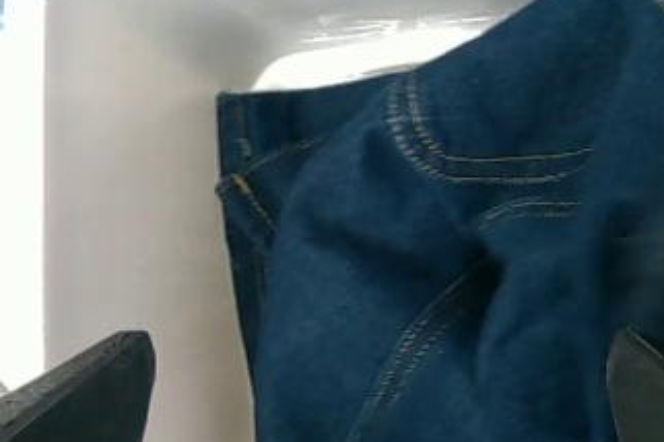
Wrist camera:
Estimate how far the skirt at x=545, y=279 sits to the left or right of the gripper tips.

Should be 2.0 inches right.

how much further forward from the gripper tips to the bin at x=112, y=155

Roughly 5.0 inches.

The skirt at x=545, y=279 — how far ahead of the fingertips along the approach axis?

Close to 2.8 inches.

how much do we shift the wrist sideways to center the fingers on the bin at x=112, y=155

Roughly 3.7 inches left.

